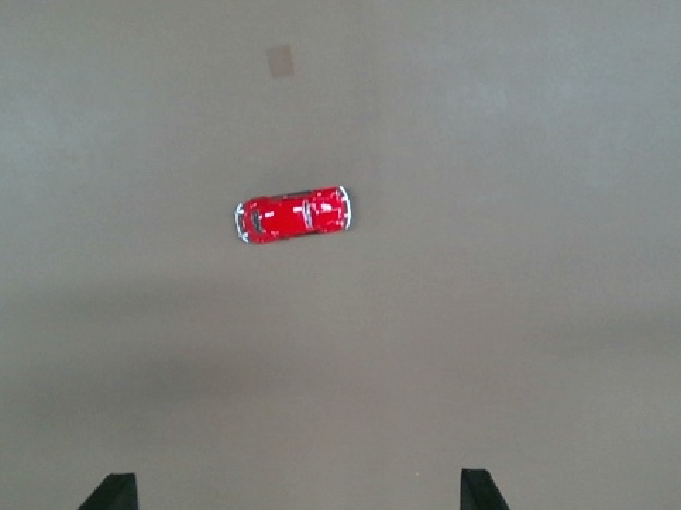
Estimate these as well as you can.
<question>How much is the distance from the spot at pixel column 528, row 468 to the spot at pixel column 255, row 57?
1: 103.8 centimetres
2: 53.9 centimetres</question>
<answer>2: 53.9 centimetres</answer>
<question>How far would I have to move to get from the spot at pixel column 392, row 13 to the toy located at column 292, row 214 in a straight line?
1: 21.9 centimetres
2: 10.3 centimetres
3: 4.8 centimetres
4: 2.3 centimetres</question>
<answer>1: 21.9 centimetres</answer>
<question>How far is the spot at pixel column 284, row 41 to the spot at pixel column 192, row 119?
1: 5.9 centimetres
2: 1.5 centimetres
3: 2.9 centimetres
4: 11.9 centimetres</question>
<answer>4: 11.9 centimetres</answer>
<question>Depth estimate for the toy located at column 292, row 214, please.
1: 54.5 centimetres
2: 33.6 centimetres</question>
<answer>1: 54.5 centimetres</answer>
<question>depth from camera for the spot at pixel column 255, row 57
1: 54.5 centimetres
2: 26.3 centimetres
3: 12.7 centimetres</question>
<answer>1: 54.5 centimetres</answer>
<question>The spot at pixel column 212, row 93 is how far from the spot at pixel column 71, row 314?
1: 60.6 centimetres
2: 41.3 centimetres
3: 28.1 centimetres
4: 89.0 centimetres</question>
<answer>3: 28.1 centimetres</answer>
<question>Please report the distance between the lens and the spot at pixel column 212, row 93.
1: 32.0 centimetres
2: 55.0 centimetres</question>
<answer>2: 55.0 centimetres</answer>
